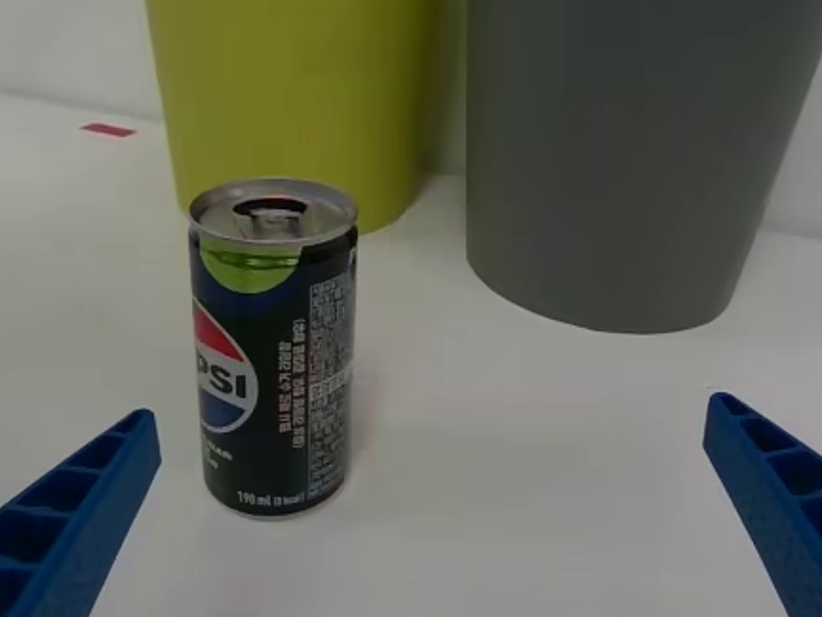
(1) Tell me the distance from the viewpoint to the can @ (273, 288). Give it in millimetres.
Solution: 216
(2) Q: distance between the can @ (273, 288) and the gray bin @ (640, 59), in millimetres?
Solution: 191
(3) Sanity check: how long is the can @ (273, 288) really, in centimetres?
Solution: 11.3
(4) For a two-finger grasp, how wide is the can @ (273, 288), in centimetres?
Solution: 4.8
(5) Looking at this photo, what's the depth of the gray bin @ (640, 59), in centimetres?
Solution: 31.9
